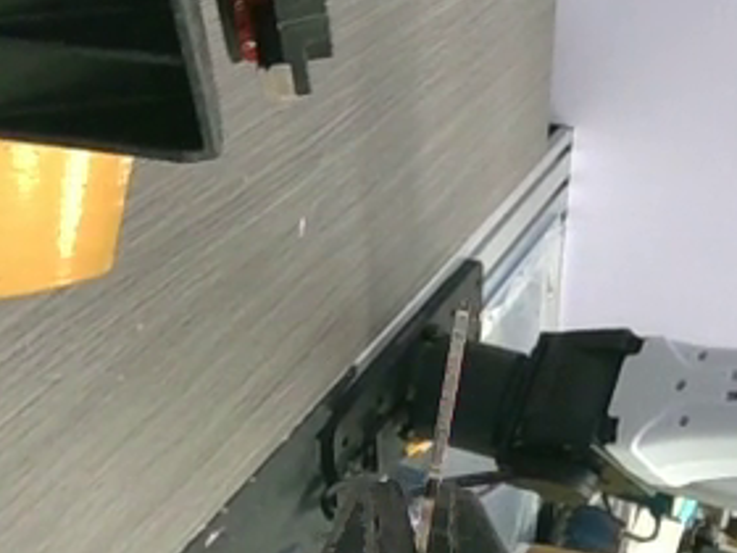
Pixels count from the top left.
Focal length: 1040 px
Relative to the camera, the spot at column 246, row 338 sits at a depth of 17.0 inches.
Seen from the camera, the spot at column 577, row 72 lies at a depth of 31.3 inches.
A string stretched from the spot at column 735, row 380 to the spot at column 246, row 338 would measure 8.9 inches.
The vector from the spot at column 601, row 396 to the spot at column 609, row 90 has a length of 13.8 inches.
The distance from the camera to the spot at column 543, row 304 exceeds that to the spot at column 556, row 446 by 13.2 inches.
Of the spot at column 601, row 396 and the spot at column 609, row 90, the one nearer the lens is the spot at column 601, row 396.
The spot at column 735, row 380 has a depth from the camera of 18.5 inches.
